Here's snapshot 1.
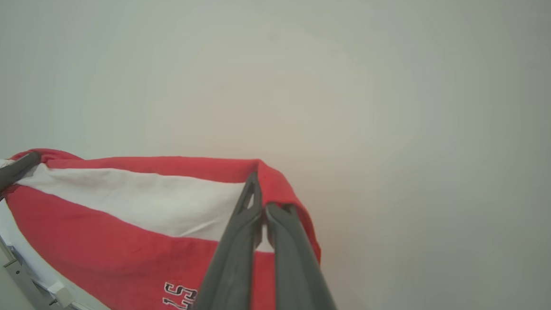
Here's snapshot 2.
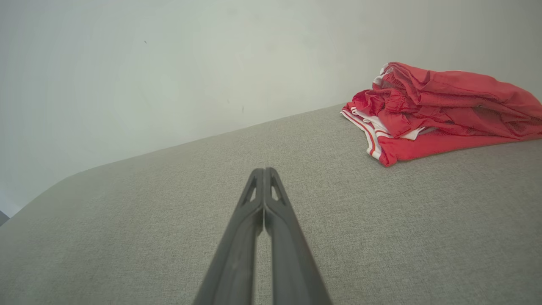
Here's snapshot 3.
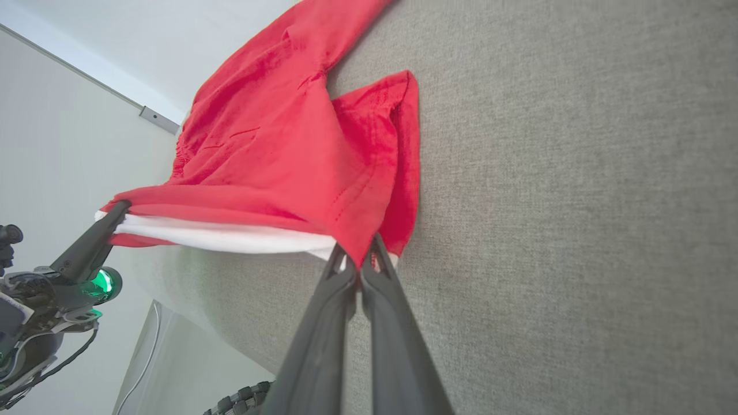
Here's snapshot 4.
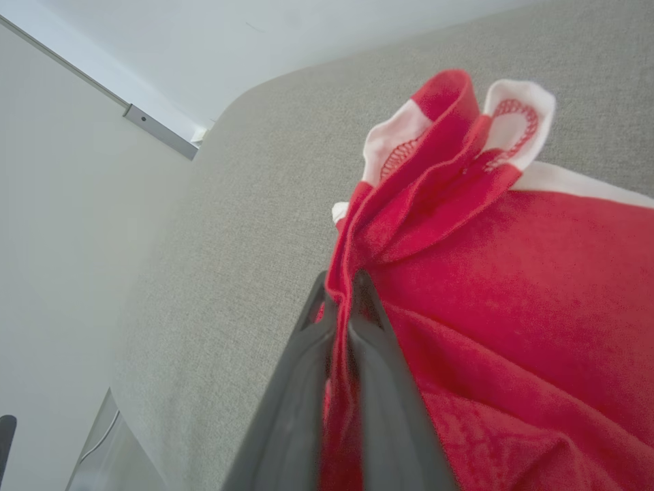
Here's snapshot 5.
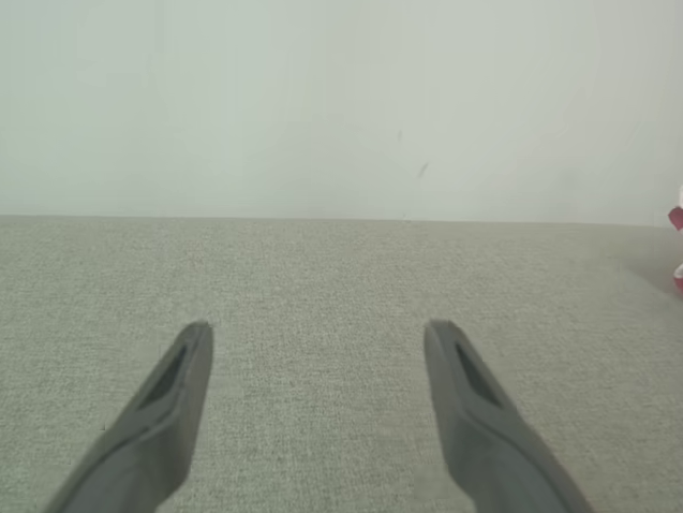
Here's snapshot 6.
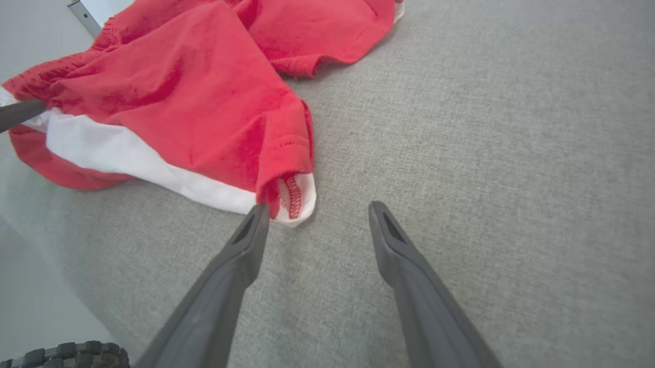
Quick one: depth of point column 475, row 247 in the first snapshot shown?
19.8 centimeters
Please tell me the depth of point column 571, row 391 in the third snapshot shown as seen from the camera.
10.3 centimeters
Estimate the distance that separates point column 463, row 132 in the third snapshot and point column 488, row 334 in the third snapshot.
11.5 centimeters
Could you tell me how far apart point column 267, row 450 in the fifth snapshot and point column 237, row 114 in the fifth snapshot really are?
41.9 centimeters
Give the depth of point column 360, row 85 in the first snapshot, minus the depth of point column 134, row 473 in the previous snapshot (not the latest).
15.2 centimeters
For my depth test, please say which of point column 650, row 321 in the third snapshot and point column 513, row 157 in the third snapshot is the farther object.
point column 513, row 157 in the third snapshot
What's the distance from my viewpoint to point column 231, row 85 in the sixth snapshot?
16.7 centimeters
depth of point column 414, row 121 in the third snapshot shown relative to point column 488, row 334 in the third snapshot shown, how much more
6.3 centimeters
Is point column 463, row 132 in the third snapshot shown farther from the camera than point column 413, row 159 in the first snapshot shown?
no
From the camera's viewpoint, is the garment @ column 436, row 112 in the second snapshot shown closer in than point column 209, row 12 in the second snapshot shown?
yes
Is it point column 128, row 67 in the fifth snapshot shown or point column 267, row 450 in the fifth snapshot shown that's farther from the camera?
point column 128, row 67 in the fifth snapshot shown
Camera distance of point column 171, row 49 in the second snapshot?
55.6 centimeters
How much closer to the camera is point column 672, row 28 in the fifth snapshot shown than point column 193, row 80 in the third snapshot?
22.9 centimeters
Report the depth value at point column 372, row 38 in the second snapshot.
52.8 centimeters
